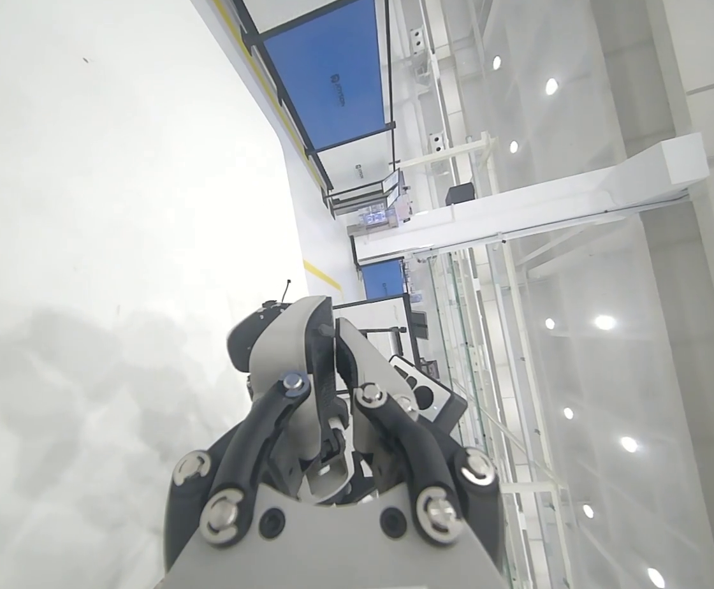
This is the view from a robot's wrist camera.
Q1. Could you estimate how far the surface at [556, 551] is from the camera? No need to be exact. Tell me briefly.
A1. Somewhere near 4.3 m.

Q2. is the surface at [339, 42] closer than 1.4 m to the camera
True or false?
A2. false

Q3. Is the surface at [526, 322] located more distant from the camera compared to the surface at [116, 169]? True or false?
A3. true

